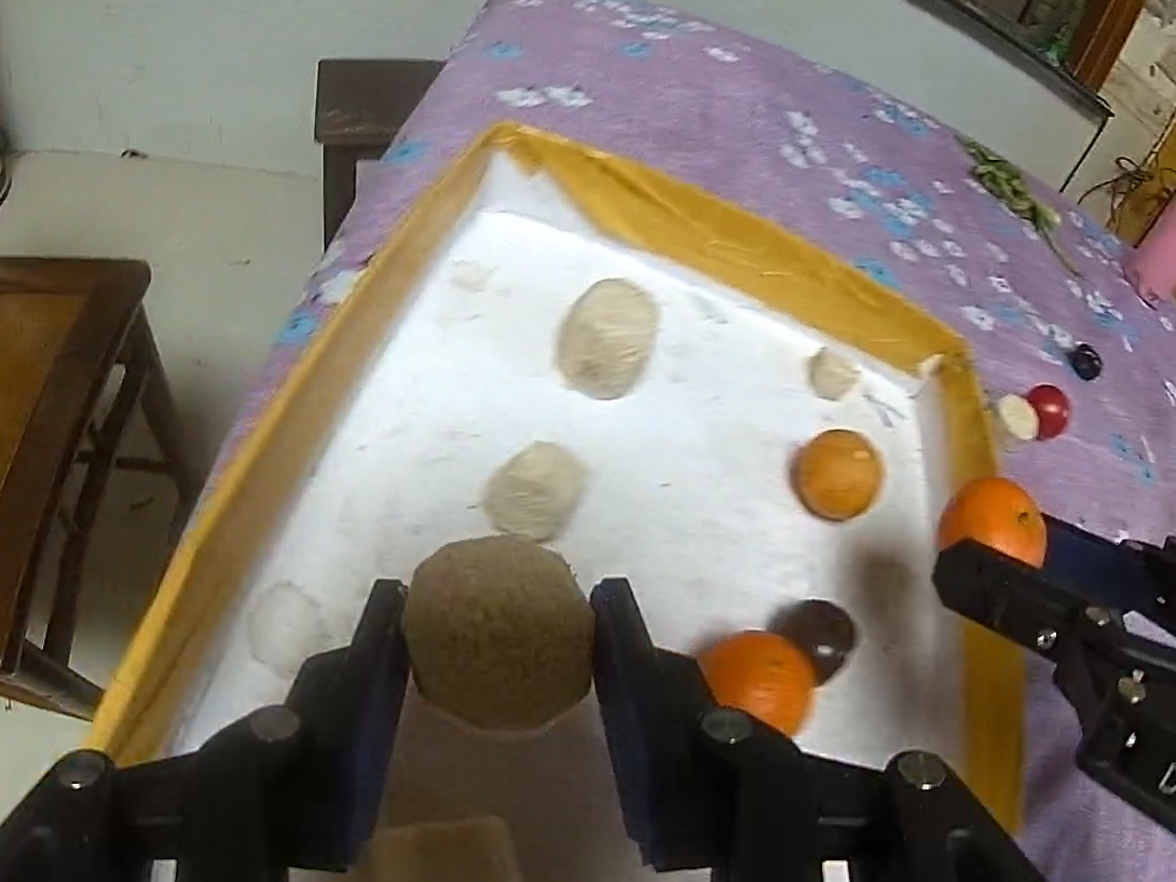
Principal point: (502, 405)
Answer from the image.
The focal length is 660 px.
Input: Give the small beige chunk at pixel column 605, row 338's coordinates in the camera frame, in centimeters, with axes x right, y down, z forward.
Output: (3.4, -2.7, 20.5)
